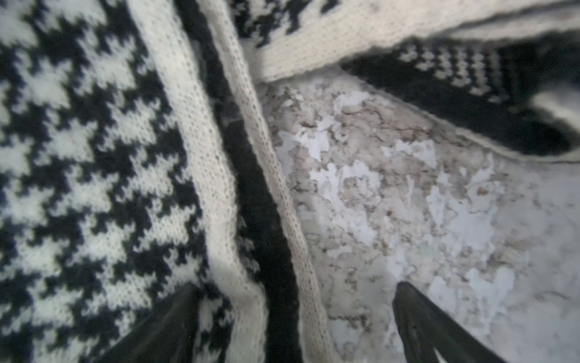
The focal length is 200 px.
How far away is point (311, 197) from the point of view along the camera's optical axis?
0.342 ft

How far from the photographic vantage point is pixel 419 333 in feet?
0.263

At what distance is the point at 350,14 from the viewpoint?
0.085 m

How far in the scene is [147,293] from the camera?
0.307 feet

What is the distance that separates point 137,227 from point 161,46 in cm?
7.2

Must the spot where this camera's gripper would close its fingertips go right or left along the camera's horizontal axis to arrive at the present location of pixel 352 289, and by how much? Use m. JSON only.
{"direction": "right", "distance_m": 0.030}

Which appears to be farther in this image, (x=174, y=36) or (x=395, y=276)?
(x=395, y=276)

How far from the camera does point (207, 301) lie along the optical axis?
9.6 cm

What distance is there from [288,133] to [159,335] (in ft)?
0.304

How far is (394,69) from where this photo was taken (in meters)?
0.099

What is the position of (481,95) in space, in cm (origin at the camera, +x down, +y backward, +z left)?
(-3.7, -9.6, -9.0)

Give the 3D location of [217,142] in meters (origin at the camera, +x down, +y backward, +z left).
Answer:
(-0.015, -0.085, 0.031)

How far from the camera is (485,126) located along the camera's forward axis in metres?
0.099

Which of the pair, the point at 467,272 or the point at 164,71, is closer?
the point at 164,71

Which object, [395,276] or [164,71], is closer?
[164,71]

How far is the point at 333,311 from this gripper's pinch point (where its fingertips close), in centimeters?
2.4

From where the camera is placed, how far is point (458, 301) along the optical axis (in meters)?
0.103

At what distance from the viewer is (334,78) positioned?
106 mm

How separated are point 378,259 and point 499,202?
69 mm

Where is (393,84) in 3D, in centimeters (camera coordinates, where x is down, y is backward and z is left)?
(-4.5, -10.1, -5.1)

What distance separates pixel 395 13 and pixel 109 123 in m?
0.125

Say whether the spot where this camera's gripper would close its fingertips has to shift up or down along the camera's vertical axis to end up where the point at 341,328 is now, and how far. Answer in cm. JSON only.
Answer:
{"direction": "down", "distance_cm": 1.9}

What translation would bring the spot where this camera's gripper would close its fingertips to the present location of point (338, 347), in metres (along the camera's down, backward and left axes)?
(0.027, -0.006, -0.023)

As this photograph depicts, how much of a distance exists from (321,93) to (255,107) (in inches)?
1.45

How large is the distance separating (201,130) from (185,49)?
29 millimetres
